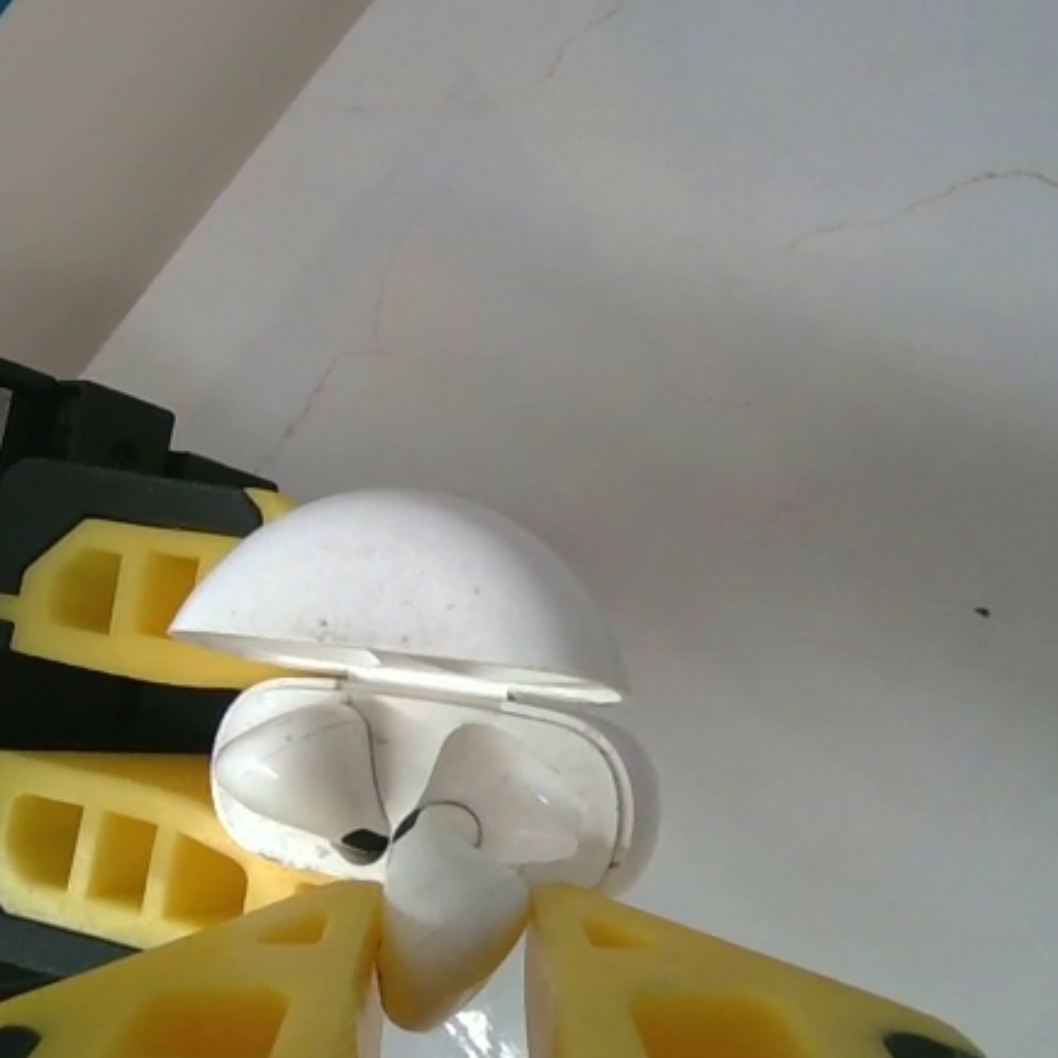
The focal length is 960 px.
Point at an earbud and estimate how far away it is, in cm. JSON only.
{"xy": [298, 769], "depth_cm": 9.4}
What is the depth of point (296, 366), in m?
0.469
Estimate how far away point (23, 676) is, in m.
0.146
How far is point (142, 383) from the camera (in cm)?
54.0
